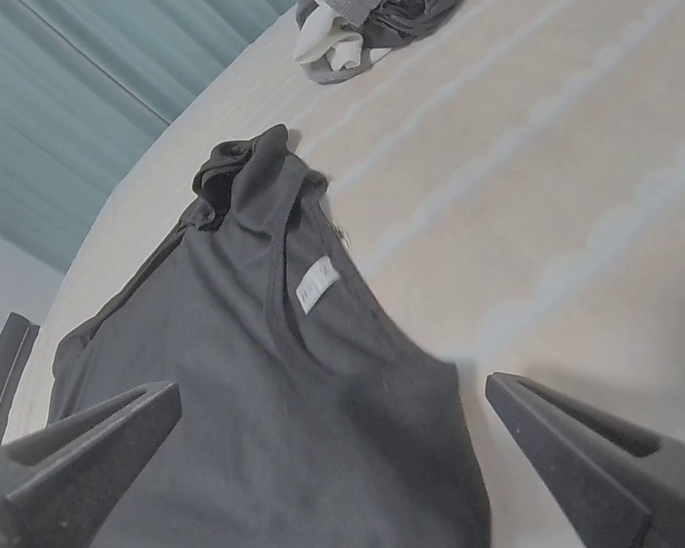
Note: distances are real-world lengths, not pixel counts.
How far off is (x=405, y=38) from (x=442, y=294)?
0.26 m

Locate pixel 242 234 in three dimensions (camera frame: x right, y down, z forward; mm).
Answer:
(-87, -33, 283)

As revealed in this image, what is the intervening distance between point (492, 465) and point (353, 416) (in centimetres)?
6.0

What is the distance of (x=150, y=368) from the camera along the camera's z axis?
0.910ft

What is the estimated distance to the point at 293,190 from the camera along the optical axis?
25.4 cm

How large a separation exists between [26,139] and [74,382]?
192.8 cm

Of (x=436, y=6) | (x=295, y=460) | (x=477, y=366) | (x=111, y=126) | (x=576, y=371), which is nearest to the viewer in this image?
(x=576, y=371)

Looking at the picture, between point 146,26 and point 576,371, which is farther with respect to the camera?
point 146,26

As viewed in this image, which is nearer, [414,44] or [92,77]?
[414,44]

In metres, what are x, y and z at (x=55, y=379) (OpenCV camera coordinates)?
(-0.472, 0.197, 0.449)

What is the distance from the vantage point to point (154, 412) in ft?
0.27

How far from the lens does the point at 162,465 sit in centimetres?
20.6

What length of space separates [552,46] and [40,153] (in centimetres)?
231.7

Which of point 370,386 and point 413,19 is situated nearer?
point 370,386

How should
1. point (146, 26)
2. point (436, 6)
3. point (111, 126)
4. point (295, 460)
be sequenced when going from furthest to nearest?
point (111, 126) > point (146, 26) > point (436, 6) > point (295, 460)

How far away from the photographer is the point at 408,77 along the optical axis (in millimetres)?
251

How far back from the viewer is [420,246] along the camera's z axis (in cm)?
17.3

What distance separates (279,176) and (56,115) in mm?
1910

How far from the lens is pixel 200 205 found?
13.43 inches

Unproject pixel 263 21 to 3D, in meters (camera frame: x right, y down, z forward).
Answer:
(-0.350, -1.114, 1.209)

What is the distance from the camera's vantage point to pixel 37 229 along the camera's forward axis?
5.892ft

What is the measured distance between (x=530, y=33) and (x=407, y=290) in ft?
0.67

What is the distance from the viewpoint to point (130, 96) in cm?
132.8
